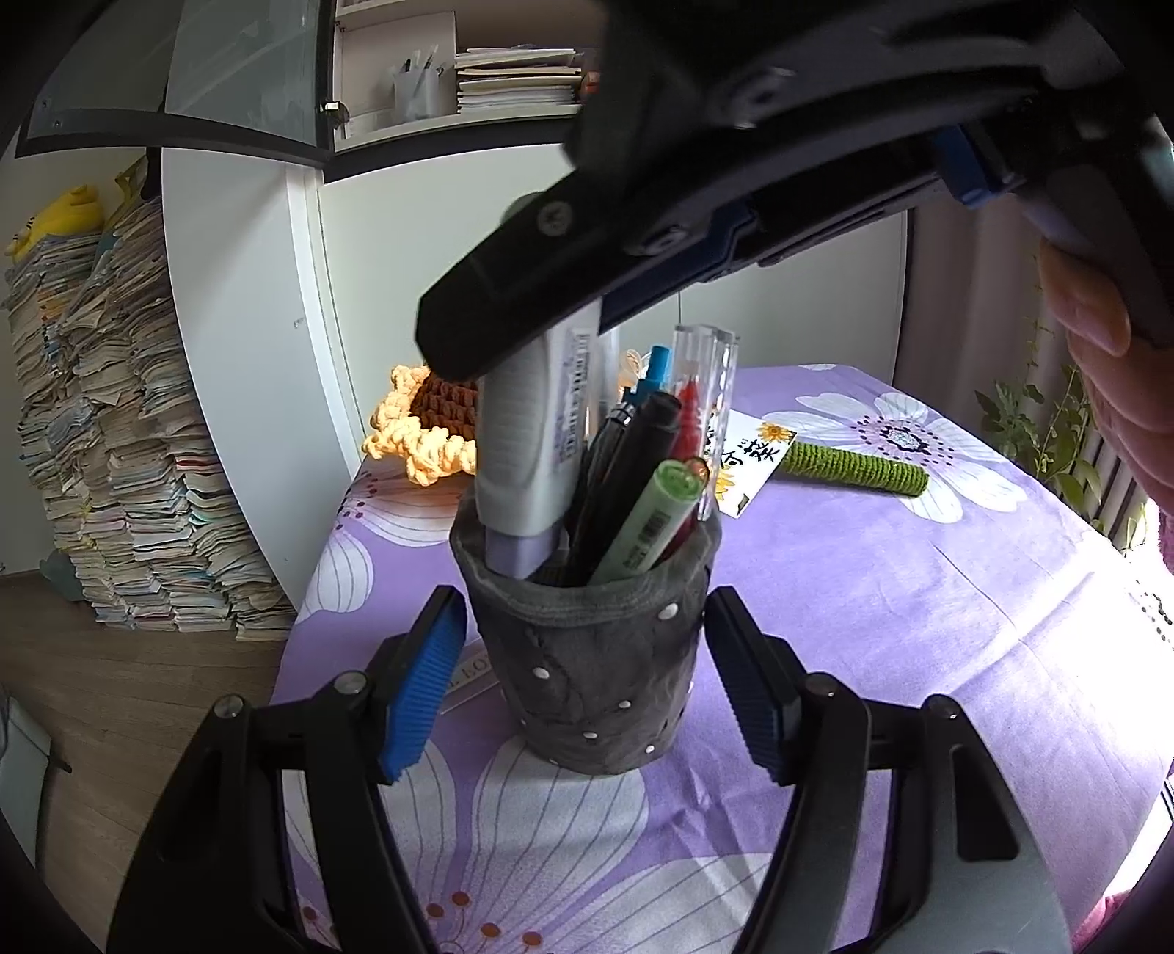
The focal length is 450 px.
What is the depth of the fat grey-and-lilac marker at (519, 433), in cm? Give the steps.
Actual size ≈ 2.1 cm
Edges: (477, 428), (583, 442)
Size in the image = √((583 − 477)² + (442 − 428)²) = 107 px
Depth = focal length × actual size / size in the image = 450 × 2.1 / 107 = 8.8 cm
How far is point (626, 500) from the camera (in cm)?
9.4
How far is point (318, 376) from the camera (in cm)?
52.8
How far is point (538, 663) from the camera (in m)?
0.10
